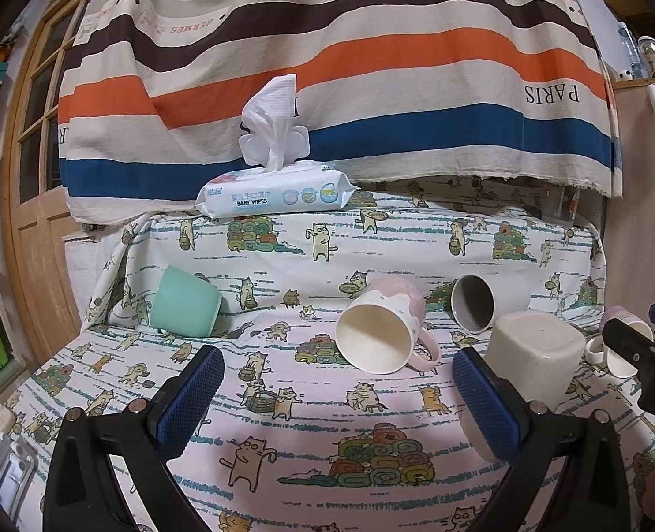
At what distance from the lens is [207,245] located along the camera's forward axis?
0.364 meters

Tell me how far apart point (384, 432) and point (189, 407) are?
0.553 feet

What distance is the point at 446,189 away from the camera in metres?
0.494

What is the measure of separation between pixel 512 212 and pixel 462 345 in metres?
0.309

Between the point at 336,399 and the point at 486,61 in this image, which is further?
the point at 486,61

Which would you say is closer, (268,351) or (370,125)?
(268,351)

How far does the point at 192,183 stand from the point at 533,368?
472 mm

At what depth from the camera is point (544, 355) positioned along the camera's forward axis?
113 millimetres

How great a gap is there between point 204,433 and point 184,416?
0.148 m

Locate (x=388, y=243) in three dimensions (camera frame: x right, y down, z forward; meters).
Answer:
(0.082, -0.030, 0.357)

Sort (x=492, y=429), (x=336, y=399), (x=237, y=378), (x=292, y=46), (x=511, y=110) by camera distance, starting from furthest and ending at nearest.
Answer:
(x=292, y=46) → (x=511, y=110) → (x=237, y=378) → (x=336, y=399) → (x=492, y=429)

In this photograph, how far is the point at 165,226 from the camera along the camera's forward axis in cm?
35.4

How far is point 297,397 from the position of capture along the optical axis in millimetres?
231

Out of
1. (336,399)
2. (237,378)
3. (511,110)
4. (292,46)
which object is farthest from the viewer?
(292,46)

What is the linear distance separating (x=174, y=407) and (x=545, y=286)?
556 millimetres

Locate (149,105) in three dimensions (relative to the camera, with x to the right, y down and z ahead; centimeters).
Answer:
(-26.6, -23.8, 28.4)

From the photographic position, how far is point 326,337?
0.335 m

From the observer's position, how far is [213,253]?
14.53 inches

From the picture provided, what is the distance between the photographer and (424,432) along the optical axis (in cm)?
18.1

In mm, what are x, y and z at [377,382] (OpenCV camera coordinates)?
(49, 116, 250)

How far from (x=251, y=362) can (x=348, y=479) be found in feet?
0.567

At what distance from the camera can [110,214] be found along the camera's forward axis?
1.070ft
